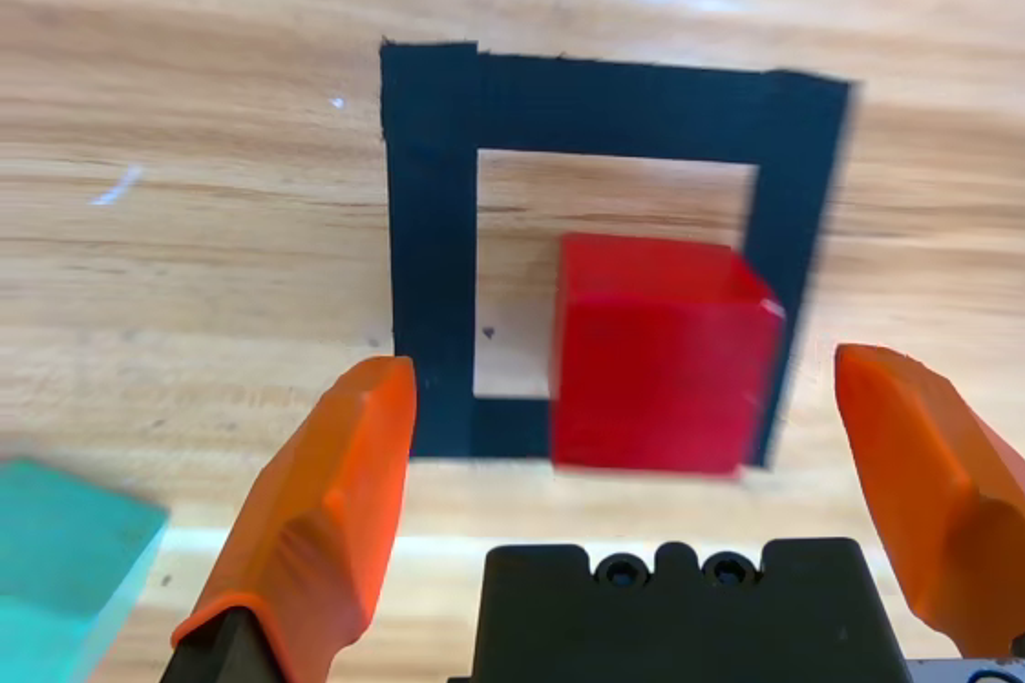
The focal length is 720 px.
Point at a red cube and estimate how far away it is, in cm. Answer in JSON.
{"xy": [667, 333], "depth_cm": 13.4}
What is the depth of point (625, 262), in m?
0.151
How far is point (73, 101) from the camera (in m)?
0.150
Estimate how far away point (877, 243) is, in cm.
17.3
